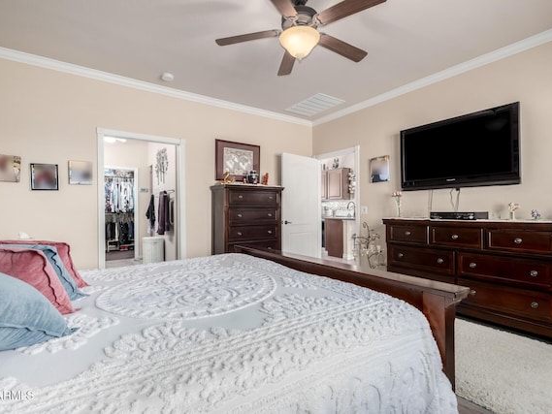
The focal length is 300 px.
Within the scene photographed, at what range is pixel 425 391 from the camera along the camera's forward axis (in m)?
1.11

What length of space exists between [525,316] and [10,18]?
4.96 meters

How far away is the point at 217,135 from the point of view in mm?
4331

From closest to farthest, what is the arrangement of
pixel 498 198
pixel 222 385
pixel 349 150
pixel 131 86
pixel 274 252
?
pixel 222 385 → pixel 274 252 → pixel 498 198 → pixel 131 86 → pixel 349 150

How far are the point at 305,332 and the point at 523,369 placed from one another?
2.00 m

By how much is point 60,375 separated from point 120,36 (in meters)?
2.92

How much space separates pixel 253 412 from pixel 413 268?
9.85 feet

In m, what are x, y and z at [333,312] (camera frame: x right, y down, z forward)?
(0.22, 0.41, 1.14)

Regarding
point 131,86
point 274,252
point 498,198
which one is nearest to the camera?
point 274,252

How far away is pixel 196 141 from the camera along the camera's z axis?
4.15 m

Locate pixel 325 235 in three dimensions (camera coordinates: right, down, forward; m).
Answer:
(1.19, 0.68, 7.16)

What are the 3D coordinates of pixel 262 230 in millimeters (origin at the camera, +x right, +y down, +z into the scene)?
(-190, 326, 4164)

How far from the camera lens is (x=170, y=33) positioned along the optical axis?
266cm

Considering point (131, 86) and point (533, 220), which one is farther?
point (131, 86)

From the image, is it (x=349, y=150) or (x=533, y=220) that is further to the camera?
(x=349, y=150)

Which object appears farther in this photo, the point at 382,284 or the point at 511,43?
the point at 511,43

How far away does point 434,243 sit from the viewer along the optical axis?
309 centimetres

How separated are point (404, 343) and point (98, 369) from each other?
988 millimetres

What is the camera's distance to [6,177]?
297 centimetres

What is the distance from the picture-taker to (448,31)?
8.68 feet

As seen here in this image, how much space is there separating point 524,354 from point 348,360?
2133 mm

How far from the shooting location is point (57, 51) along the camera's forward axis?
117 inches

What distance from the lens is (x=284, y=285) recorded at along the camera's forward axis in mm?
1541
